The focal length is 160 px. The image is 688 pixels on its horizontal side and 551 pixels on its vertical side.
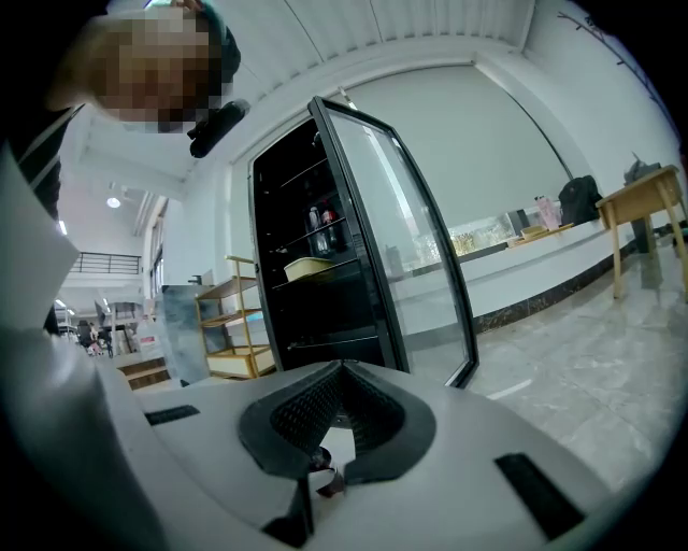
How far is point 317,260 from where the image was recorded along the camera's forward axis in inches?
18.77

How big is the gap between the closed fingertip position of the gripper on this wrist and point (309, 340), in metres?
0.494

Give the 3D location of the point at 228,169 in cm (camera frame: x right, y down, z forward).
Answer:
(-161.0, -153.1, 173.2)

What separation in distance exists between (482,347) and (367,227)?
0.744m

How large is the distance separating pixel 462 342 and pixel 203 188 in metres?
3.027

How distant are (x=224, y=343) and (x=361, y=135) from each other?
180.7 cm

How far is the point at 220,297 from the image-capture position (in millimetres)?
1317

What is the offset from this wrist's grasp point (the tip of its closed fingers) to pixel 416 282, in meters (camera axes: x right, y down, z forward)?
(0.194, -0.043, 0.285)

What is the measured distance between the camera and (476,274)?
88.2cm

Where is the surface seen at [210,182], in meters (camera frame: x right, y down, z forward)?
(-1.777, -1.285, 1.607)

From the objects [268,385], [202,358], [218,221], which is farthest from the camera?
[218,221]

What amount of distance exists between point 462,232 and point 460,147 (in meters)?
0.714

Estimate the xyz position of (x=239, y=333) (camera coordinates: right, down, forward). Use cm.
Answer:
(-93.8, 49.1, 127.3)

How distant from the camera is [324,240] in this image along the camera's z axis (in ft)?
2.312

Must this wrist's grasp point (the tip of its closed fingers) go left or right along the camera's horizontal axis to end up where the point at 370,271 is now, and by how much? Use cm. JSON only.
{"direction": "right", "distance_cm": 5.8}

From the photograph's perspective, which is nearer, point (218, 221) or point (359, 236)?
point (359, 236)

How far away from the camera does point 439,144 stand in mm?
934

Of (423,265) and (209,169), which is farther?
(209,169)

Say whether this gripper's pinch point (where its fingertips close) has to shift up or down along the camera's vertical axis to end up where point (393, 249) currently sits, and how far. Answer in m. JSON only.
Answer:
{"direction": "up", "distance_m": 0.124}

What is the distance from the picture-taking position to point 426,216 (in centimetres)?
50.5

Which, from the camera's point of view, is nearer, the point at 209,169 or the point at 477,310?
the point at 477,310

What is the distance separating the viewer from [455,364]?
0.413 metres

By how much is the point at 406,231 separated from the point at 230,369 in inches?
52.76

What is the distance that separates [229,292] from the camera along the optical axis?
1.212 metres

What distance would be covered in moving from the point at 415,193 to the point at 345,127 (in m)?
0.342

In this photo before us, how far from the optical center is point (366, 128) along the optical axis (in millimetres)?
502

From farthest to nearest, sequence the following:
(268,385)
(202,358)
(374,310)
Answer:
(202,358), (374,310), (268,385)
